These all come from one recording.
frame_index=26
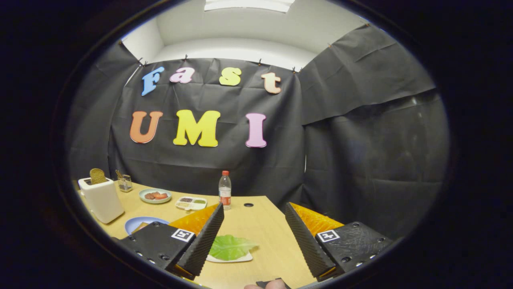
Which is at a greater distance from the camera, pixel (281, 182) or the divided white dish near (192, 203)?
pixel (281, 182)
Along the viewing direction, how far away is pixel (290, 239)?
0.310 m
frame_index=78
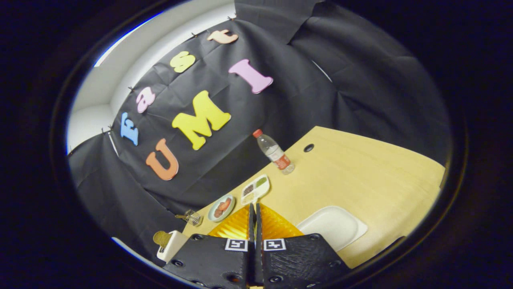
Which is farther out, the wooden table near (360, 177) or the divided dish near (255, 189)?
the divided dish
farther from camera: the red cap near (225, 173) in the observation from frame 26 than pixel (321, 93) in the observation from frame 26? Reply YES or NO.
NO
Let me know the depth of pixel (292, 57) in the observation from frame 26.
1.214 m
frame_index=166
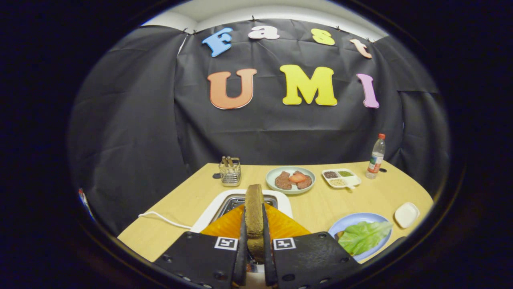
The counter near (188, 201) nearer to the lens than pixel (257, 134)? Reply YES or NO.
YES
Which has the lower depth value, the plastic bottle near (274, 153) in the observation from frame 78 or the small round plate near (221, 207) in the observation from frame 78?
the plastic bottle
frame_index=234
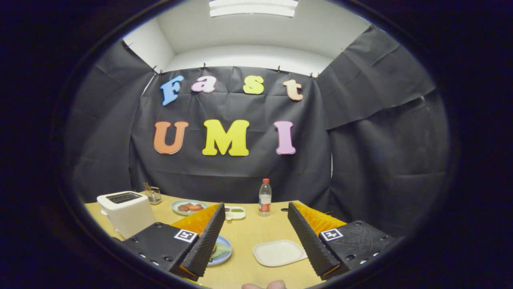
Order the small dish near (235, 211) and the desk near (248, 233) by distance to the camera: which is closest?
the desk
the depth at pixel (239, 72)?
1.072 m
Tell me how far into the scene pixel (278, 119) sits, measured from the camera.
1.065 m
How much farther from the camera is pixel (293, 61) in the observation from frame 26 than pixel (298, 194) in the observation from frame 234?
0.219 m
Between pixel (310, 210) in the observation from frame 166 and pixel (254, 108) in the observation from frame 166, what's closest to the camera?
pixel (310, 210) in the observation from frame 166
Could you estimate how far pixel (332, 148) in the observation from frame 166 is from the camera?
0.750 m
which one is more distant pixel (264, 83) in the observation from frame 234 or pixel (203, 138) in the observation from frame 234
pixel (264, 83) in the observation from frame 234
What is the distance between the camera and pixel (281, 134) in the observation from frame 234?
1.043 m
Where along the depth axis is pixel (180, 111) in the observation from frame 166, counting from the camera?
0.703 m
